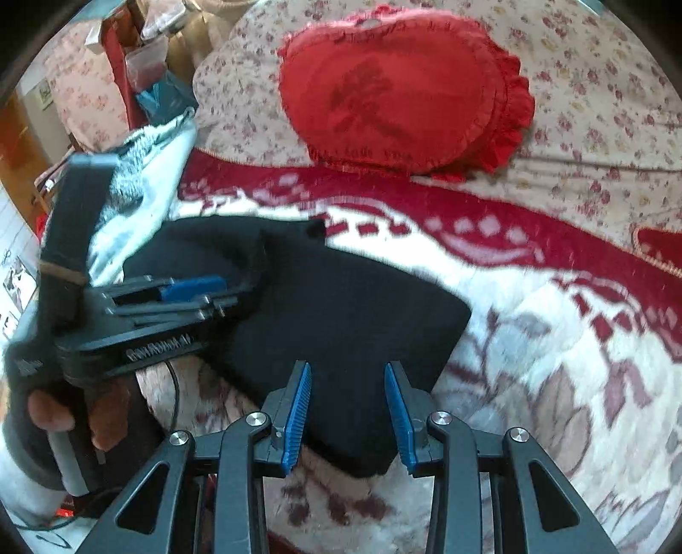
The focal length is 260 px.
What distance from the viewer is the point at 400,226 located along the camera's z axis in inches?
9.79

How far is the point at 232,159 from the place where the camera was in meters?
0.528

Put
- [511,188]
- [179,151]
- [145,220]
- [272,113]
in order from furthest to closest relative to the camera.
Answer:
1. [272,113]
2. [179,151]
3. [145,220]
4. [511,188]

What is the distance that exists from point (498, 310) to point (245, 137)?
2.283 feet

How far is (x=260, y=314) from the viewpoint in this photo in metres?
0.183

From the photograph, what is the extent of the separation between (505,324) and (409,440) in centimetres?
13.8

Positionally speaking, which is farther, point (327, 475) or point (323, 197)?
point (323, 197)

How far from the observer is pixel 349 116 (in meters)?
0.332

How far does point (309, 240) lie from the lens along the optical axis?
203 mm

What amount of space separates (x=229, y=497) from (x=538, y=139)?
0.513 m

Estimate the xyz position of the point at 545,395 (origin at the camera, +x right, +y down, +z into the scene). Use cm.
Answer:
(13.5, 6.2, 12.9)

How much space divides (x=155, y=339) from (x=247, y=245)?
14.6cm

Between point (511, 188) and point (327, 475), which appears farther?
point (511, 188)

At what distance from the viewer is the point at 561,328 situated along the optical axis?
0.489 feet

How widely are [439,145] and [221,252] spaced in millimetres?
324

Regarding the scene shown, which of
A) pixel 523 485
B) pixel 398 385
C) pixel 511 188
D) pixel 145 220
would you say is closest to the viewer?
pixel 523 485

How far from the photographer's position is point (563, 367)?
5.28 inches

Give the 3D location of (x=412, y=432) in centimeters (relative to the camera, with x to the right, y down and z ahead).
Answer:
(2.1, 3.9, 7.0)

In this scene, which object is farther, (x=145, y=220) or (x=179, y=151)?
(x=179, y=151)

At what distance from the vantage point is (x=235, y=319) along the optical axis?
184 millimetres

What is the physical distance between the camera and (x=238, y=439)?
65 millimetres

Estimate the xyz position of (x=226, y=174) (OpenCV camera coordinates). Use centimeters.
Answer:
(-23.8, -26.3, 46.0)

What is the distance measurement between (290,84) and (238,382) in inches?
18.41
